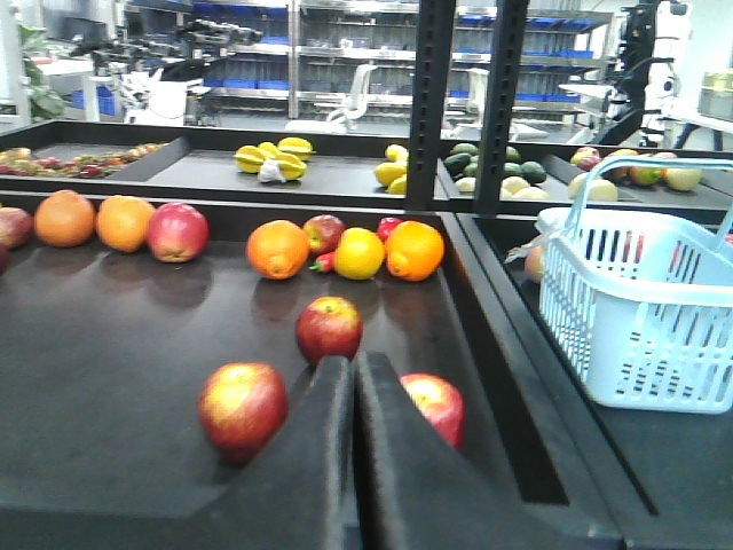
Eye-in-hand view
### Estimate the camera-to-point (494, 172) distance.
approximately 1018 mm

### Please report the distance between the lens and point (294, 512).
approximately 66 mm

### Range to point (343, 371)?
approximately 112 mm

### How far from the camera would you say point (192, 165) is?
approximately 1609 mm

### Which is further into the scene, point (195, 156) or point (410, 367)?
point (195, 156)

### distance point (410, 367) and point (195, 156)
approximately 1272 mm

